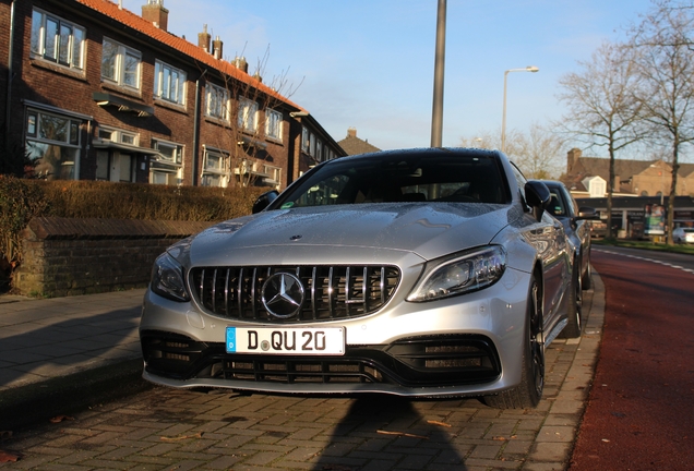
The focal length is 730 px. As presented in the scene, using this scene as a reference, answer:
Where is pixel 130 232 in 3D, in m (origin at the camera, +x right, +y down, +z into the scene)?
(-2.85, -0.04, 9.53)

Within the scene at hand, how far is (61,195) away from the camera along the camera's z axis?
8.83 meters

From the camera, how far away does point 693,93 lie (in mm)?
39188

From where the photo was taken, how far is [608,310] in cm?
960

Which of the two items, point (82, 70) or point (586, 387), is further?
point (82, 70)

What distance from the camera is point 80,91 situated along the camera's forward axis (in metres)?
21.2

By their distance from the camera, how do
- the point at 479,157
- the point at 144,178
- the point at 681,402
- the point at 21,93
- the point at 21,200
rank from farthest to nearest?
the point at 144,178 → the point at 21,93 → the point at 21,200 → the point at 479,157 → the point at 681,402

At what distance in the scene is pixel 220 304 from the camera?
3781 mm

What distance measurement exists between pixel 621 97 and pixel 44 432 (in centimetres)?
4473

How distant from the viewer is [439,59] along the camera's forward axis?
41.4 feet

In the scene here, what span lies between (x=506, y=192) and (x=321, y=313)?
1.98 meters

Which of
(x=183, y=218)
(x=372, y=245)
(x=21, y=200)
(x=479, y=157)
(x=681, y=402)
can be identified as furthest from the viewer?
(x=183, y=218)

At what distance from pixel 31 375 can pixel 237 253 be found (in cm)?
180

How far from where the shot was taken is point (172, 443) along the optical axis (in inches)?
149

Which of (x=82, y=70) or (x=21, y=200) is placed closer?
(x=21, y=200)

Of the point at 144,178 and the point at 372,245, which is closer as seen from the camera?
the point at 372,245

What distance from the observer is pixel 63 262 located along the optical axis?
8.38 meters

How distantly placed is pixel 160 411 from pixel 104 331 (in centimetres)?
208

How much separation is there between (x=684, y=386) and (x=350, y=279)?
9.26 ft

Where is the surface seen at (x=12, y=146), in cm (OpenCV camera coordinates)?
(-791, -210, 1716)

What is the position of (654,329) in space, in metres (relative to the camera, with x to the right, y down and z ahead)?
(3.31, 1.02, 7.81)

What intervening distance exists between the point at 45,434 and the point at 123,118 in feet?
68.3

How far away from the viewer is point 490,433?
3789 millimetres
